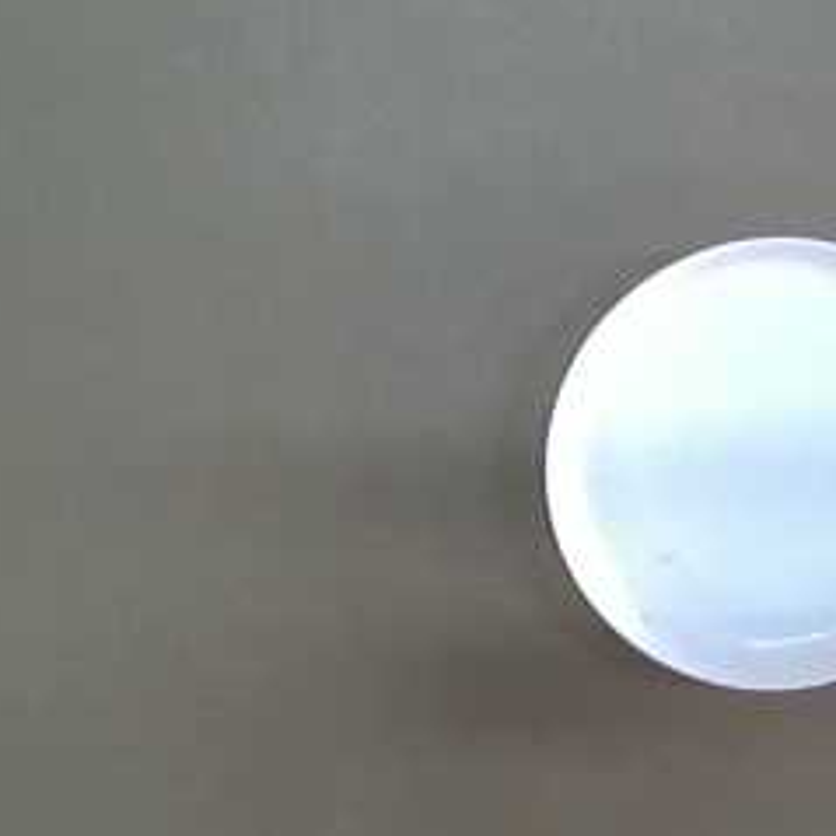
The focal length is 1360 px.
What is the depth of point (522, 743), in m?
0.58
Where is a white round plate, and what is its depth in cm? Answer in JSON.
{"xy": [774, 438], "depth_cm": 55.3}
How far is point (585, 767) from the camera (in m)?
0.58
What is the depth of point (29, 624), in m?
0.56
